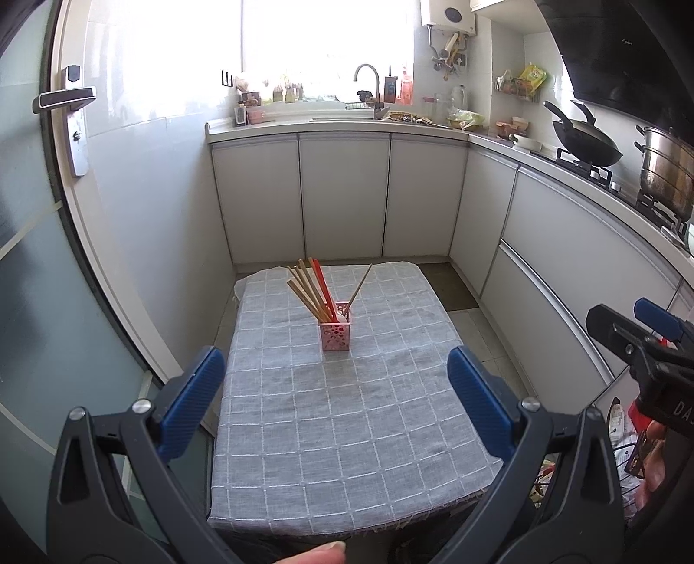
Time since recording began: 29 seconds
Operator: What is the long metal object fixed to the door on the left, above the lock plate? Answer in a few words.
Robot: A door handle
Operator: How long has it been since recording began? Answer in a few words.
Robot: 29 seconds
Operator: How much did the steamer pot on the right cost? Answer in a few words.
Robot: Can't tell from the photo
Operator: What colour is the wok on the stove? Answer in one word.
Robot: Black
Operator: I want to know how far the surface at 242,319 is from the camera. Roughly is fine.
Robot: 27 inches
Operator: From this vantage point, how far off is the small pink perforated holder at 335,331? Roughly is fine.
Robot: 23 inches
